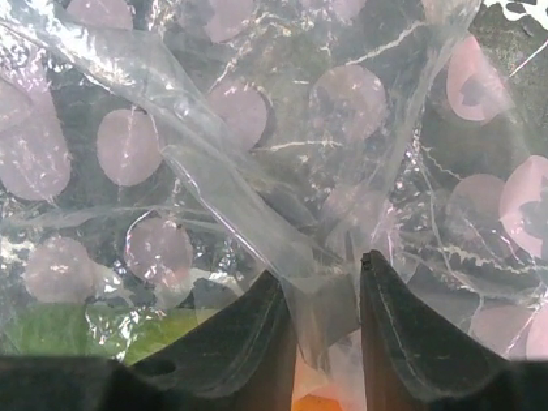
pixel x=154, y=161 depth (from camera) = 20.3 centimeters
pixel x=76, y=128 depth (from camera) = 20.8 centimeters
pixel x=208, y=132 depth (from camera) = 19.8 centimeters
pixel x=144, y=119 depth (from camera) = 20.2 centimeters
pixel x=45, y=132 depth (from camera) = 21.1 centimeters
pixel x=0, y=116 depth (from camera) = 21.4 centimeters
